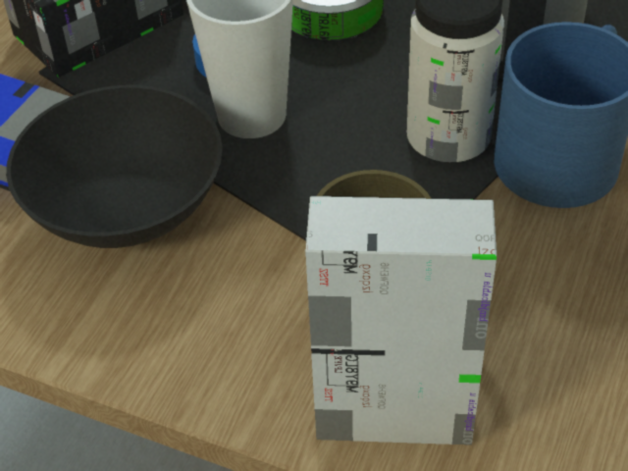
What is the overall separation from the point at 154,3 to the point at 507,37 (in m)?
0.281

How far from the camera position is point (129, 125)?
819 millimetres

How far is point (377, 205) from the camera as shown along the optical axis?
563 mm

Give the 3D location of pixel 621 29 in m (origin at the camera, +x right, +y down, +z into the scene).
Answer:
(0.243, -0.163, 0.909)

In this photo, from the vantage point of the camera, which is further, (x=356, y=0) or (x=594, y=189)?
(x=356, y=0)

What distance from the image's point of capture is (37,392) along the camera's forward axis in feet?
2.358

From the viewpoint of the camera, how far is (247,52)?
0.769 meters

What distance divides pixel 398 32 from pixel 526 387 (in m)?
0.344

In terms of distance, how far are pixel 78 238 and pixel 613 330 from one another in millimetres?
340

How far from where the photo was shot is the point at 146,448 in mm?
1562

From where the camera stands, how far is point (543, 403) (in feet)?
2.238

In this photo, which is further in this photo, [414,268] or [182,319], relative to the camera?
[182,319]

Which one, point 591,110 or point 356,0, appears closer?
point 591,110

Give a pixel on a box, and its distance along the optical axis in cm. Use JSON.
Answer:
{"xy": [398, 316], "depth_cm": 57.8}

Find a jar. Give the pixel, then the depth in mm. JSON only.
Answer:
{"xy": [453, 77], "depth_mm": 750}

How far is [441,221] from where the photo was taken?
21.85 inches

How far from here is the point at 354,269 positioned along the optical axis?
0.553m

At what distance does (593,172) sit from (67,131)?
36.2 cm

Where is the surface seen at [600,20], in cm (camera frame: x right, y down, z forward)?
(22.9, -17.2, 91.8)
